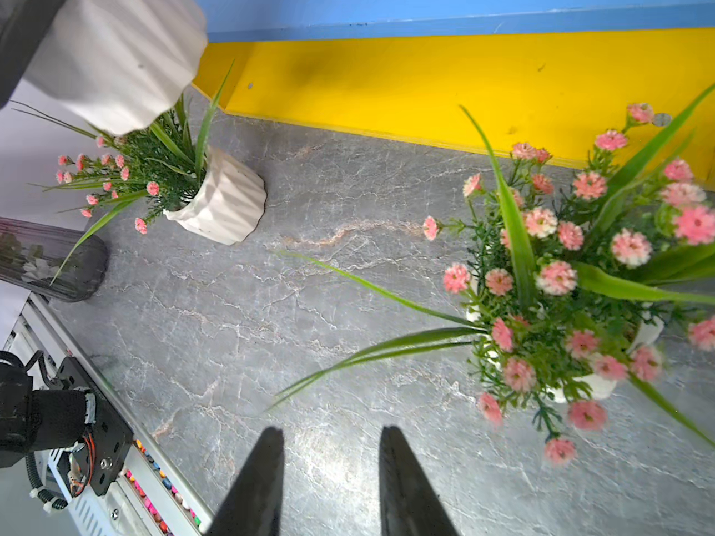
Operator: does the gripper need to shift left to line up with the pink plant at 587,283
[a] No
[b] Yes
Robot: [a] No
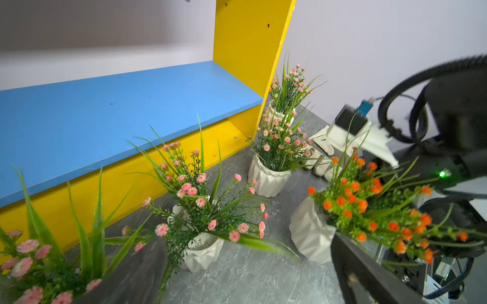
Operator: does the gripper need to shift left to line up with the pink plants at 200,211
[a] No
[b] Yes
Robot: [b] Yes
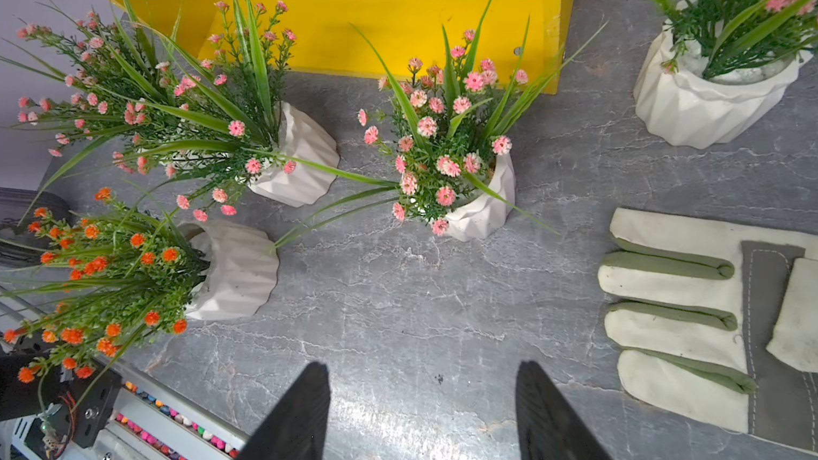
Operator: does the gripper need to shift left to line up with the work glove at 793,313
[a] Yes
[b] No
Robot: [b] No
